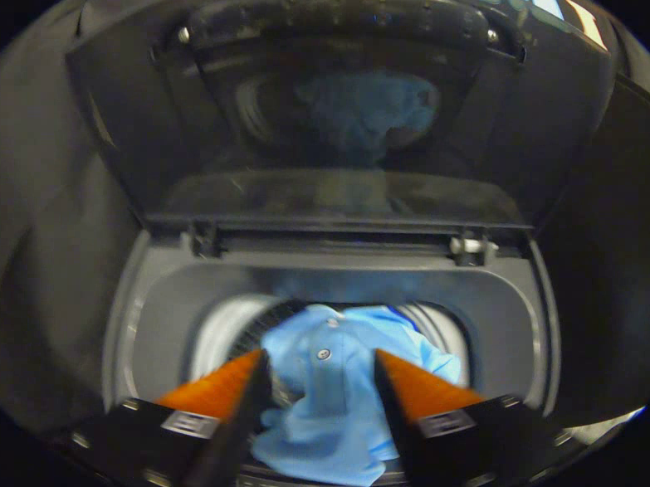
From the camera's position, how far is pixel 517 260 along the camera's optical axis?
0.688 ft

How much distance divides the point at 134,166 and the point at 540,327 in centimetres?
42.9

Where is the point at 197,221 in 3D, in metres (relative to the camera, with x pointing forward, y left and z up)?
(0.231, 0.117, 0.023)

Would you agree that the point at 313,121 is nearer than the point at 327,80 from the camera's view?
No

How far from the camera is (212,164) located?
0.225 metres

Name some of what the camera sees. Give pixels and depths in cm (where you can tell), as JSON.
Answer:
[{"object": "light blue shirt", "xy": [328, 414]}, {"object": "top-loading washing machine", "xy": [165, 322], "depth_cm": 19.6}]

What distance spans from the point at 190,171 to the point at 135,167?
6.9 centimetres

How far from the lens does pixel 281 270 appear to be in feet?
0.680

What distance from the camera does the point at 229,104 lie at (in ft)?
0.571

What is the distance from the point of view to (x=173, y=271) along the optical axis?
20.4 centimetres

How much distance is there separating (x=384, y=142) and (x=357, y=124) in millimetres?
28

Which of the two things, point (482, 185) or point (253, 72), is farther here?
point (482, 185)

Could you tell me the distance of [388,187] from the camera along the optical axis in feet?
0.759

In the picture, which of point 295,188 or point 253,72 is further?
point 295,188

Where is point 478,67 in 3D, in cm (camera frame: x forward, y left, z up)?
(12.8, -10.8, 14.3)

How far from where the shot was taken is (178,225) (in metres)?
0.236

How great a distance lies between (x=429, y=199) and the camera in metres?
0.234

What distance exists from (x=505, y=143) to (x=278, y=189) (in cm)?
20.9
